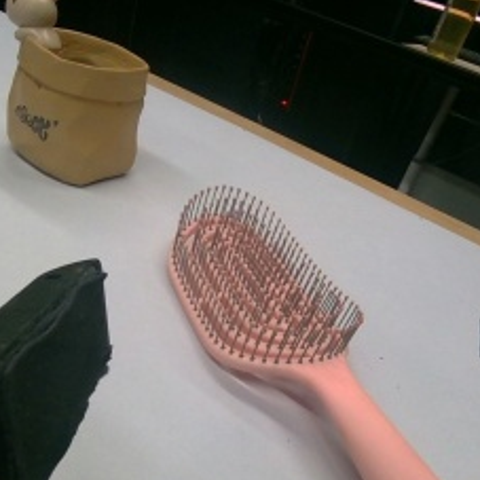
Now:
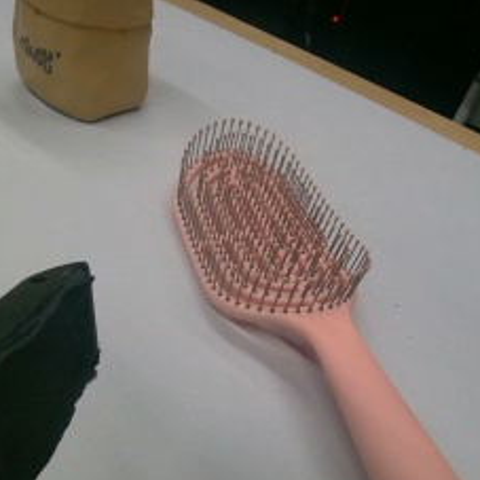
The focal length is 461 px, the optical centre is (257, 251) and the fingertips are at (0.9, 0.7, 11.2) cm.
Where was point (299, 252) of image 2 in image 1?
[293, 308]
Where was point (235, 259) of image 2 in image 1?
[233, 314]
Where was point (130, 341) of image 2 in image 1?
[135, 394]
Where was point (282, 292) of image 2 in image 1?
[282, 345]
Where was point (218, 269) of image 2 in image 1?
[218, 324]
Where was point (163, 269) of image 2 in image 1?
[163, 325]
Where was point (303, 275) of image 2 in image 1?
[300, 329]
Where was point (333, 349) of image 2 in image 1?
[336, 395]
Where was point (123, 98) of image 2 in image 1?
[113, 164]
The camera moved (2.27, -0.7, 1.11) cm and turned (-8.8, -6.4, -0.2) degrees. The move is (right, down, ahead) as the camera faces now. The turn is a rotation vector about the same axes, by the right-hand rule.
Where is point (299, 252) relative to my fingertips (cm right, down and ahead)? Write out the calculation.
Same point in image 1: (293, 308)
Lens distortion: small
Without the rotation = (293, 308) rotated by (8.8, 6.4, 0.2) degrees = (345, 237)
Disparity in x = 345 - 299 = 46 px
Pixels from centre = 345 - 257 = 88 px
Depth = (focal length * move right - pixels from centre * move ahead) / disparity = (461 * 2.27 - 88 * 1.11) / 46 = (1046.47 - 97.68) / 46 = 948.79 / 46 = 20.6 cm
Right of the camera = (x - centre x) * depth / focal length = (299 - 257) * 20.6 / 461 = 1.9 cm
Down from the camera = (y - centre y) * depth / focal length = (252 - 251) * 20.6 / 461 = 0.0 cm
Offset = (right, down, depth) - fingertips = (1.9, 0.0, 20.6) - (0.9, 0.7, 11.2) = (1.0, -0.7, 9.4) cm
Between the fingers? no
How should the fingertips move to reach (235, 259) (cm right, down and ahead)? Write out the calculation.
Same point in image 1: (233, 314)
Lens distortion: small
Without the rotation = (233, 314) rotated by (8.8, 6.4, 0.2) degrees = (285, 243)
Disparity in x = 285 - 235 = 50 px
Pixels from centre = 285 - 257 = 28 px
Depth = (focal length * move right - pixels from centre * move ahead) / disparity = (461 * 2.27 - 28 * 1.11) / 50 = (1046.47 - 31.08) / 50 = 1015.39 / 50 = 20.3 cm
Right of the camera = (x - centre x) * depth / focal length = (235 - 257) * 20.3 / 461 = -1.0 cm
Down from the camera = (y - centre y) * depth / focal length = (259 - 251) * 20.3 / 461 = 0.4 cm
Offset = (right, down, depth) - fingertips = (-1.0, 0.4, 20.3) - (0.9, 0.7, 11.2) = (-1.9, -0.3, 9.1) cm
Between the fingers? no
